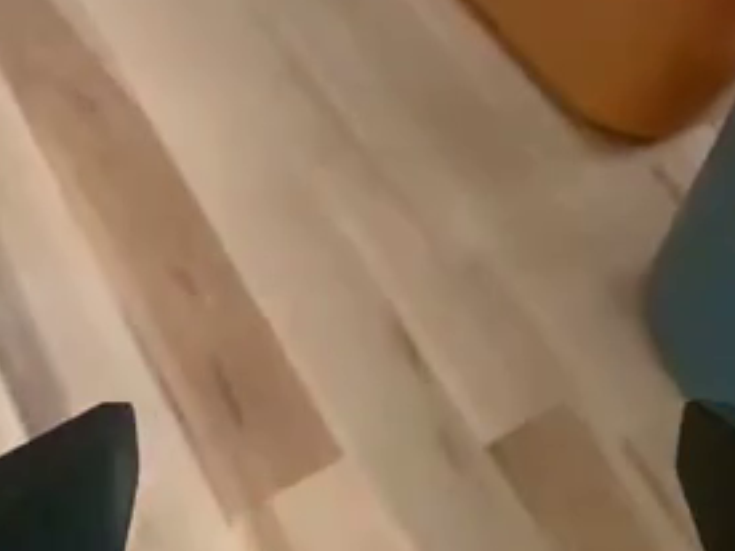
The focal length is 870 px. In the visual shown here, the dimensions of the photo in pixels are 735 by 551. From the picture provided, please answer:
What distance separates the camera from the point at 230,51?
368 mm

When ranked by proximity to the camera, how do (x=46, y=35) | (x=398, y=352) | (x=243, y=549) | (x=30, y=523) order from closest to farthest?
(x=30, y=523)
(x=243, y=549)
(x=398, y=352)
(x=46, y=35)

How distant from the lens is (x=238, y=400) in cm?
28.8

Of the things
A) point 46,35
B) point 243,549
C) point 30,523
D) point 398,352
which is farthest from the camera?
point 46,35

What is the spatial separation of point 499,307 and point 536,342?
0.02 m

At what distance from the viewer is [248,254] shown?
31.8cm

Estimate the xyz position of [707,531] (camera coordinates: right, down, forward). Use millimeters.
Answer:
(39, 30, 100)

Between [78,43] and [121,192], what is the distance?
7.8 centimetres

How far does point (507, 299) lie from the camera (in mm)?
328

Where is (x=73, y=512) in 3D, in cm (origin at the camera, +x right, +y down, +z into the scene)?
(-2.9, 2.3, 8.3)

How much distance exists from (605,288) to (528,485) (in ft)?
0.29

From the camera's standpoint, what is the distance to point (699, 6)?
299 millimetres

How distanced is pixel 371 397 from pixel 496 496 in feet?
0.17

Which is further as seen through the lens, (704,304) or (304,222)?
(304,222)

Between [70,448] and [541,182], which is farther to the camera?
[541,182]

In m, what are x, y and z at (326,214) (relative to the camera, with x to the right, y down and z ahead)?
(-0.016, -0.024, 0.334)

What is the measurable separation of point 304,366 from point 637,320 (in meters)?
0.13

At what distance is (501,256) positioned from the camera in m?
0.34

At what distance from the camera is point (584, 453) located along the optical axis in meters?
0.30

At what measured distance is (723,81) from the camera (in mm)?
342

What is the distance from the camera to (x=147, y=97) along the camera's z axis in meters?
0.35

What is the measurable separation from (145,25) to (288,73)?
0.215ft

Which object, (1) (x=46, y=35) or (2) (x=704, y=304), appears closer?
(2) (x=704, y=304)
